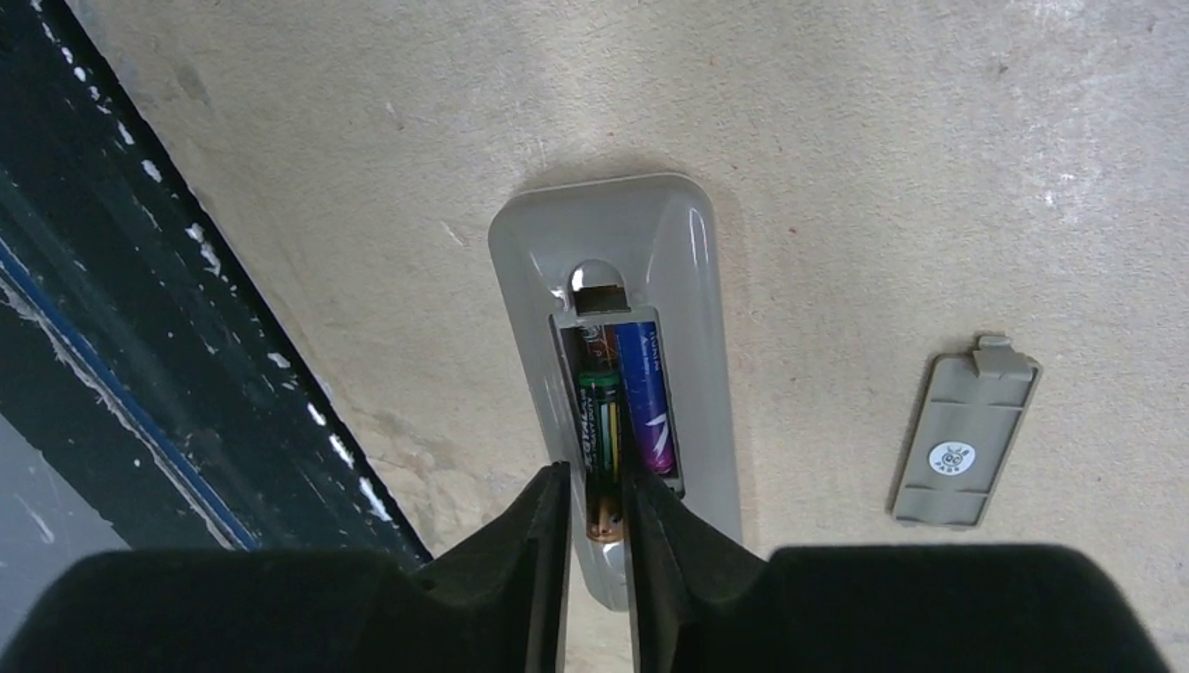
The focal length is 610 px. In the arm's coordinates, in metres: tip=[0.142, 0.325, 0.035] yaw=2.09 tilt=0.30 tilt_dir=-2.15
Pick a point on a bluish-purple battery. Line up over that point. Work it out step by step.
Bluish-purple battery: at (641, 370)
Going straight down, the gripper lands at: (598, 449)
Gap right in the picture ≈ 0.010 m
Gap up in the picture ≈ 0.023 m
Picture right, in the arm's axes = (cos(yaw), sin(yaw)) = (cos(2.09), sin(2.09)) = (-0.496, 0.868)
Picture up, in the arm's axes = (-sin(yaw), cos(yaw)) = (-0.868, -0.496)
Move = gap right · picture right + gap up · picture up = 0.010 · (-0.496, 0.868) + 0.023 · (-0.868, -0.496) = (-0.025, -0.003) m
Goal = tip + move = (0.142, 0.325) + (-0.025, -0.003) = (0.117, 0.322) m
Distance to move = √((-0.025)² + (-0.003)²) = 0.025 m
Already lined up (within 0.02 m)? 0.025 ≥ 0.02, so no
